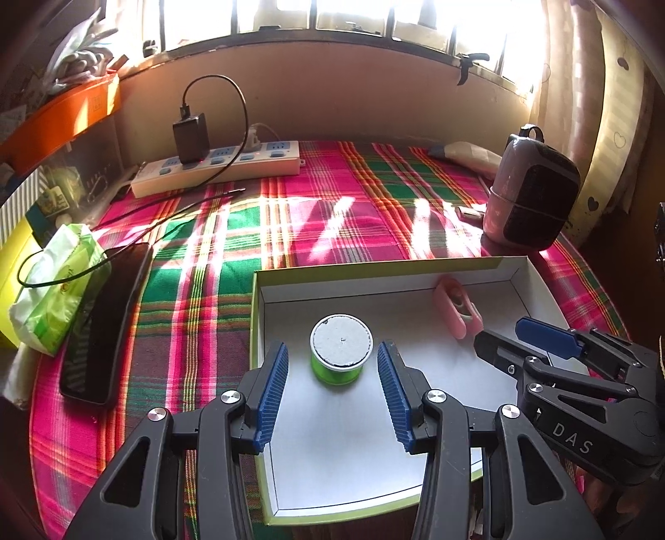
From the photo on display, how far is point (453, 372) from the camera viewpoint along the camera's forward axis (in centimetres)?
15.6

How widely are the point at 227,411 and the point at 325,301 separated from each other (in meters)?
0.12

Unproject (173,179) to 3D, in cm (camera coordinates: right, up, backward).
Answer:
(-21.5, 13.8, -27.8)

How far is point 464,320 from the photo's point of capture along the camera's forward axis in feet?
0.56

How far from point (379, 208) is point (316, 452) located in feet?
0.79

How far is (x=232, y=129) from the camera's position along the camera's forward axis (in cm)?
38.3

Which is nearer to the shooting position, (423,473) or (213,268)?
(423,473)

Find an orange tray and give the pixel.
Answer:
(62, 112)

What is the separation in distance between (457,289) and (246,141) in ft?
1.03

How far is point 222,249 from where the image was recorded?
21.7cm

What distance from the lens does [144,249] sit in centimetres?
19.5

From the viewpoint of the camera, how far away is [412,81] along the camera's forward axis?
358mm

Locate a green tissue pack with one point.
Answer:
[54,287]

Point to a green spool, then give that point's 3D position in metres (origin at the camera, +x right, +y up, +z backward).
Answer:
(341,349), at (0.005, -0.035, -0.131)

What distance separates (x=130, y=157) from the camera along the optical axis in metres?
0.35

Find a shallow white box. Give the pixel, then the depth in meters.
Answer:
(266, 287), 0.168 meters

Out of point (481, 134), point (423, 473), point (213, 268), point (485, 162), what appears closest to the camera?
point (423, 473)

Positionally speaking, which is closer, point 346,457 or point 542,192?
point 346,457

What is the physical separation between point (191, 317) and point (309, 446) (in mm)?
124

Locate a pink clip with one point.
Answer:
(457,308)

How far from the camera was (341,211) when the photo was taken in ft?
0.85

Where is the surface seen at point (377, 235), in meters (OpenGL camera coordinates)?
(0.044, 0.045, -0.244)

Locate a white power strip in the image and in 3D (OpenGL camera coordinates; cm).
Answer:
(216, 166), at (-14.9, 14.9, -28.2)
